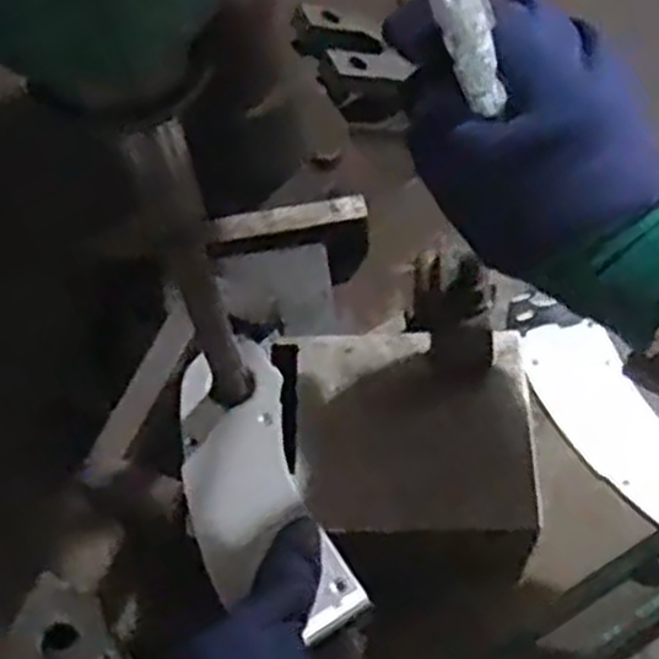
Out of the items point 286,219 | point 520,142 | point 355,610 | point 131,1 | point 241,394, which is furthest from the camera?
point 286,219

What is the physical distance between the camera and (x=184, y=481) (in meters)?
0.489

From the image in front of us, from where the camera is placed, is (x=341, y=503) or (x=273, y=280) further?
(x=273, y=280)

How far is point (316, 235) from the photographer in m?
0.617

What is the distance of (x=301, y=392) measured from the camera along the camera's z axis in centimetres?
51.5

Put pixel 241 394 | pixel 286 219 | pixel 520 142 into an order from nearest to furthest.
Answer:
pixel 520 142
pixel 241 394
pixel 286 219

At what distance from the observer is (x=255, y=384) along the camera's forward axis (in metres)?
0.517

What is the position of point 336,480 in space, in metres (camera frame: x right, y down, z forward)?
(0.004, 0.080, 0.491)

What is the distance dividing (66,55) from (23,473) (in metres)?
0.448

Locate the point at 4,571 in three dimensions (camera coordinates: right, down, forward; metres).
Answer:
(-0.217, 0.161, 0.623)

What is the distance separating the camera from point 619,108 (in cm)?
35.8

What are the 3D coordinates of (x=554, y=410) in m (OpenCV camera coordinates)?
(0.141, 0.051, 0.586)

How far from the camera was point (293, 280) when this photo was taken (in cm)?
62.2

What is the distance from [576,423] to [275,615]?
248 mm

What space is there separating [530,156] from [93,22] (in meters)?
0.174

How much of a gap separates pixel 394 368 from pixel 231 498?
11.6cm

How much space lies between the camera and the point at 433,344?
528mm

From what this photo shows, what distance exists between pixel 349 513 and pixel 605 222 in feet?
0.670

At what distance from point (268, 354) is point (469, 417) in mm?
118

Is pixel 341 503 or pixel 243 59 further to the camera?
pixel 243 59

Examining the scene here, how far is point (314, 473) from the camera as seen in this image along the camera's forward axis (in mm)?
492

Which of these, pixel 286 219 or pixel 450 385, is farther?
pixel 286 219

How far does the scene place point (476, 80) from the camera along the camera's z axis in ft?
1.173
